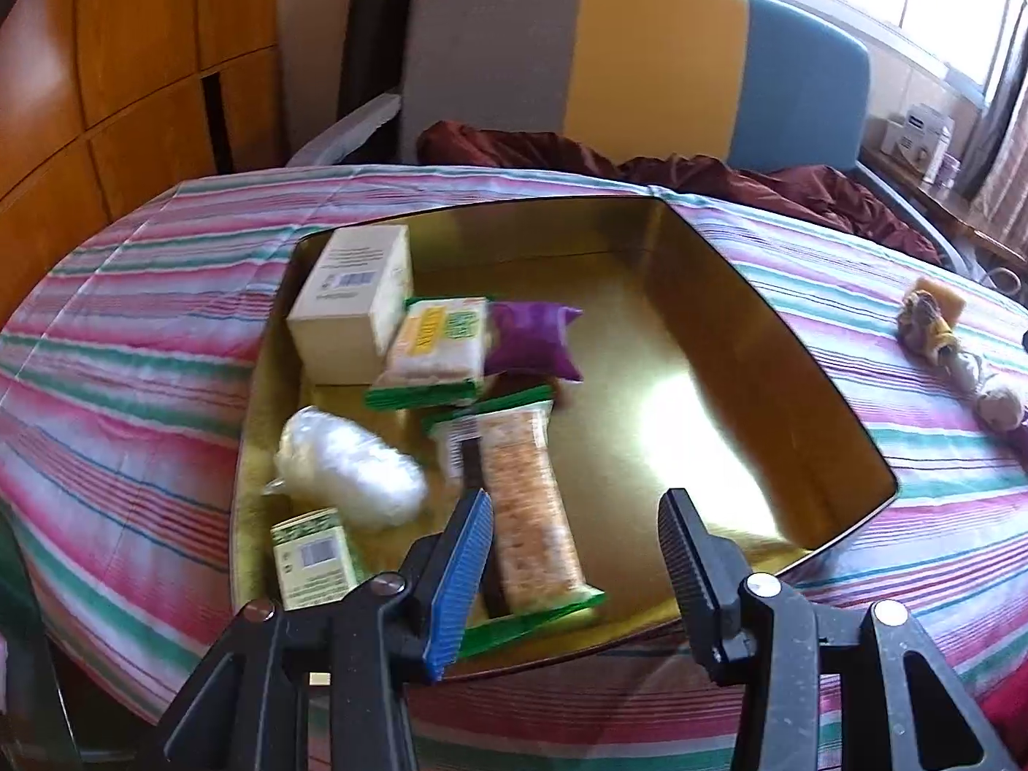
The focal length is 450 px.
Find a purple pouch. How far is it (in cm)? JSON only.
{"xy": [534, 340], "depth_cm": 23.5}
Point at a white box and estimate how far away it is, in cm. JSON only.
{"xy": [351, 300], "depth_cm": 20.8}
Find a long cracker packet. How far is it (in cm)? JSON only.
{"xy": [530, 504], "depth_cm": 16.7}
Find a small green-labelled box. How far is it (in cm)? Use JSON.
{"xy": [315, 555], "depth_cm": 13.5}
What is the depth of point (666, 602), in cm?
17.6
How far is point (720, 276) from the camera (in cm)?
27.3
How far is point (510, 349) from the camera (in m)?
0.23
